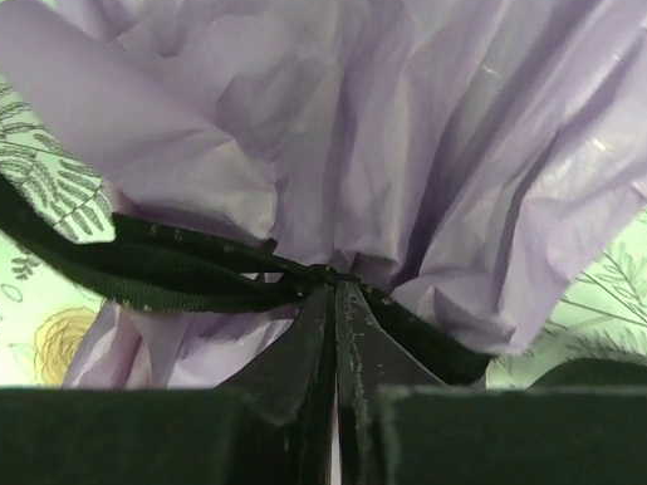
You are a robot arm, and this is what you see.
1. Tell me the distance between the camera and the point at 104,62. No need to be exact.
Approximately 14 centimeters.
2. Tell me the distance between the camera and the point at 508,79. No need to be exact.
Approximately 15 centimeters.
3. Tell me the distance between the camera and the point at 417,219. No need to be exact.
Approximately 16 centimeters.
